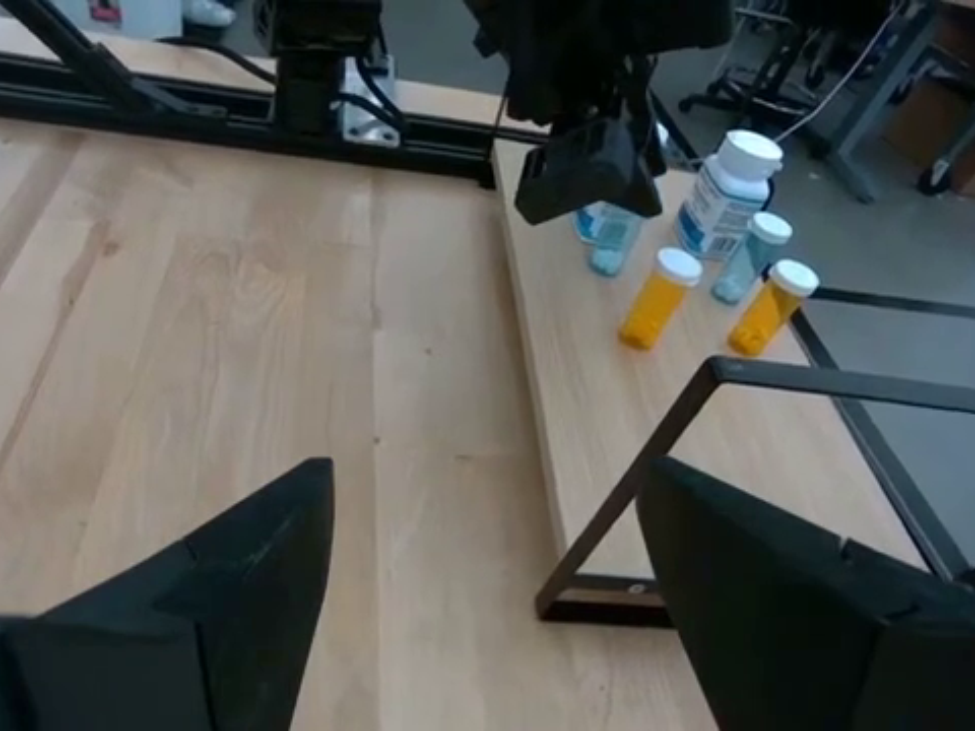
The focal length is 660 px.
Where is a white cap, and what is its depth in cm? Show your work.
Location: (795, 277)
Opposite edges: (772, 267), (816, 288)
Apparent size = sqrt((816 - 772)**2 + (288 - 267)**2) = 49 px
Physical size ~ 2.7 cm
Distance = focal length * physical size / apparent size = 660 * 2.7 / 49 = 36.4 cm
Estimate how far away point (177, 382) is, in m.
0.38
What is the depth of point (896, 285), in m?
2.31
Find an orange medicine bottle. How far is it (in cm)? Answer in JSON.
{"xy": [677, 271], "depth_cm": 36.5}
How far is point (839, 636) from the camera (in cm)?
6.1
